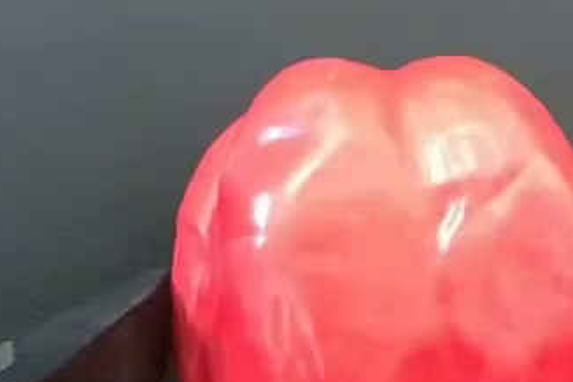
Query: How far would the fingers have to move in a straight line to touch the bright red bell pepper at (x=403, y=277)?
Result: Roughly 0.029 metres.
